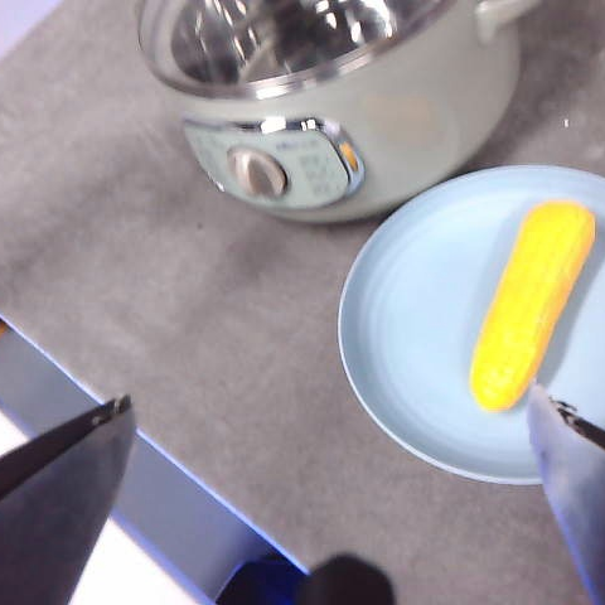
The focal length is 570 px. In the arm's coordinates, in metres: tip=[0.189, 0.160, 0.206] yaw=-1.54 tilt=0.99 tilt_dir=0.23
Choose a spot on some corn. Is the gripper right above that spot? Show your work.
Corn: pixel (535, 304)
Where the gripper would land: (441, 560)
Offset right in the image ≈ 0.067 m
Offset up in the image ≈ 0.115 m
Image right, in the arm's axes = (cos(yaw), sin(yaw)) = (cos(-1.54), sin(-1.54)) = (0.031, -1.000)
Image up, in the arm's axes = (-sin(yaw), cos(yaw)) = (1.000, 0.031)
Move = offset right × image right + offset up × image up = 0.067 × (0.031, -1.000) + 0.115 × (1.000, 0.031) = (0.117, -0.063) m
New position = tip + move = (0.189, 0.160) + (0.117, -0.063) = (0.306, 0.097) m
Length of the move = √(0.117² + (-0.063)²) = 0.133 m
Lined up (within 0.02 m)? 0.133 ≥ 0.02, so no
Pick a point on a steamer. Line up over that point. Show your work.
Steamer: pixel (339, 102)
Where the gripper would land: (441, 560)
Offset right in the image ≈ -0.020 m
Offset up in the image ≈ 0.211 m
Image right, in the arm's axes = (cos(yaw), sin(yaw)) = (cos(-1.54), sin(-1.54)) = (0.031, -1.000)
Image up, in the arm's axes = (-sin(yaw), cos(yaw)) = (1.000, 0.031)
Move = offset right × image right + offset up × image up = -0.020 × (0.031, -1.000) + 0.211 × (1.000, 0.031) = (0.210, 0.027) m
New position = tip + move = (0.189, 0.160) + (0.210, 0.027) = (0.399, 0.187) m
Length of the move = √(0.210² + 0.027²) = 0.212 m
Already lined up (within 0.02 m)? 0.212 ≥ 0.02, so no
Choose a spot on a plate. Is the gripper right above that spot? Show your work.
Plate: pixel (415, 316)
Where the gripper would land: (441, 560)
Offset right in the image ≈ -0.001 m
Offset up in the image ≈ 0.140 m
Image right, in the arm's axes = (cos(yaw), sin(yaw)) = (cos(-1.54), sin(-1.54)) = (0.031, -1.000)
Image up, in the arm's axes = (-sin(yaw), cos(yaw)) = (1.000, 0.031)
Move = offset right × image right + offset up × image up = -0.001 × (0.031, -1.000) + 0.140 × (1.000, 0.031) = (0.140, 0.005) m
New position = tip + move = (0.189, 0.160) + (0.140, 0.005) = (0.329, 0.165) m
Length of the move = √(0.140² + 0.005²) = 0.140 m
Lined up (within 0.02 m)? 0.140 ≥ 0.02, so no
